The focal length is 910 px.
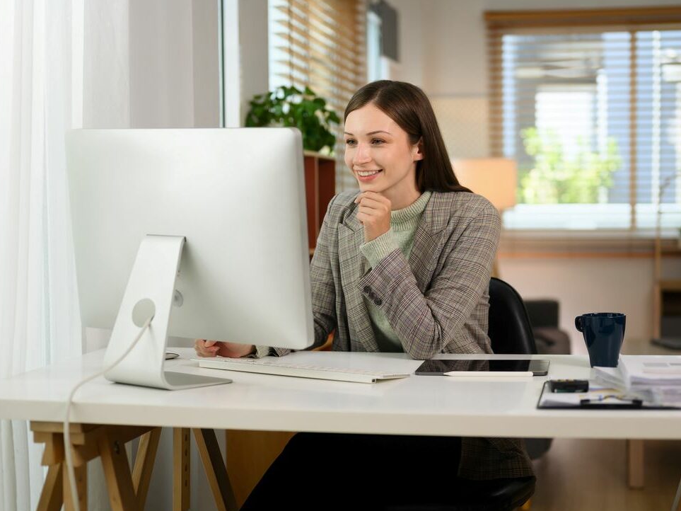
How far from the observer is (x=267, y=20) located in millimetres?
3582

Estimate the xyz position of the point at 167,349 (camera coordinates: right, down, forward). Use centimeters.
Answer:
(-35, 19, 185)

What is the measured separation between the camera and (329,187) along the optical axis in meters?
3.49

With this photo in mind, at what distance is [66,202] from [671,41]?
16.1 ft

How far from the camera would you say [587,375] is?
4.84 ft

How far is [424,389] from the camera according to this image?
4.43 feet

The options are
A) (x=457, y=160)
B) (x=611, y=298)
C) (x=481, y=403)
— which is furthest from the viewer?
(x=611, y=298)

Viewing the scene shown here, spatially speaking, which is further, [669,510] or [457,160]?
[457,160]

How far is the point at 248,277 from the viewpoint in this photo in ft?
4.58

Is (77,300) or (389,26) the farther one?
(389,26)

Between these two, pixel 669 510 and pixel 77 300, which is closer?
pixel 77 300

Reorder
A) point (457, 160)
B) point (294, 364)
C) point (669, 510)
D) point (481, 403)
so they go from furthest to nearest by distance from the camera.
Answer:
point (457, 160) → point (669, 510) → point (294, 364) → point (481, 403)

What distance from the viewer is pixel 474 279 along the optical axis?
67.7 inches

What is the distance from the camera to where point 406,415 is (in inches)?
46.4

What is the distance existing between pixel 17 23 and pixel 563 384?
1102 millimetres

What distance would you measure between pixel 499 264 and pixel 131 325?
4718 millimetres

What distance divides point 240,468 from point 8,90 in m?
1.21

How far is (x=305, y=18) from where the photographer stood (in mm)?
3921

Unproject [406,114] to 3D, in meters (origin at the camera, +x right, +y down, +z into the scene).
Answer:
(0.13, -0.29, 1.84)

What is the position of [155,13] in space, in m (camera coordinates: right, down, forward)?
(-0.44, -0.58, 2.19)

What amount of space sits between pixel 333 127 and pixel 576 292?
2.26m

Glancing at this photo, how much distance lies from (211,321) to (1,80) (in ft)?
1.87

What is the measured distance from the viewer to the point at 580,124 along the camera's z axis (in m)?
5.78
